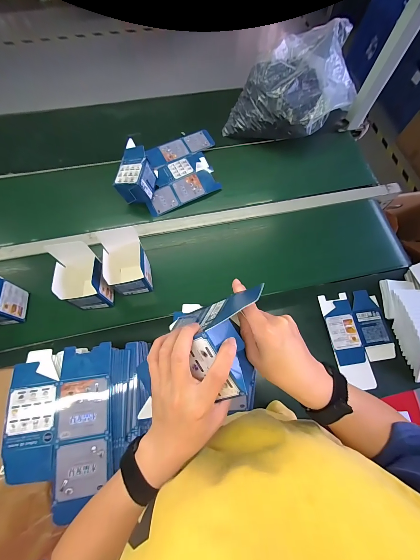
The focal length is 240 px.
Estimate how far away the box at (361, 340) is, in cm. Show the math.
Edge pixels: (344, 292), (373, 389)
Physical size ≈ 26.4 cm
Apparent size = √((373 - 344)² + (389 - 292)²) = 101 px
Depth = focal length × physical size / apparent size = 240 × 26.4 / 101 = 62.7 cm
